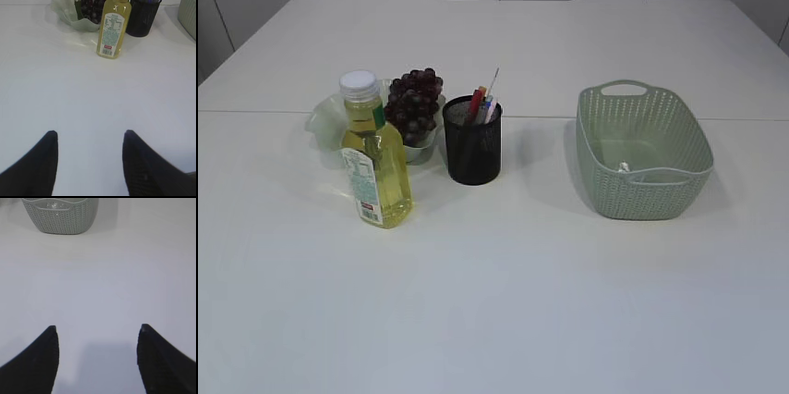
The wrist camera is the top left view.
How far should I advance the hand so its fingertips are level with the bottle located at [114, 28]? Report lengths in inches. Digits only.
=> 14.8
Say whether the arm needs to shift left or right to align with the bottle located at [114, 28].
=> right
